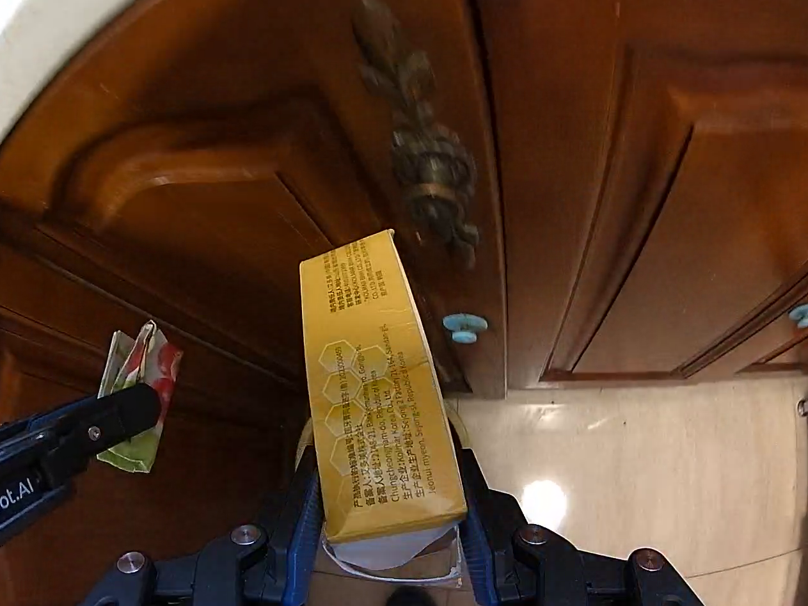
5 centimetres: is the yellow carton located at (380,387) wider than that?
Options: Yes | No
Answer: No
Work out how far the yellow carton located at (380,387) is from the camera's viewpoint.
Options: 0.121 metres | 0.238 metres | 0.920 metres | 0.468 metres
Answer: 0.121 metres
